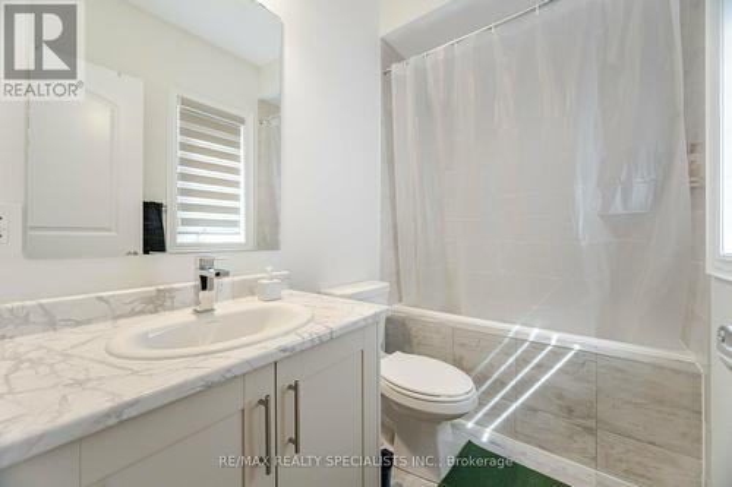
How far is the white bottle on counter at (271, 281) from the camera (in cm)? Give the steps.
Edges: (270, 266), (270, 301)
True span ≈ 12.8 cm
Span in pixels = 301 - 266 = 35 px
Focal length ≈ 310 px
Distance = focal length · true span / span in pixels = 310 · 12.8 / 35 = 113.4 cm
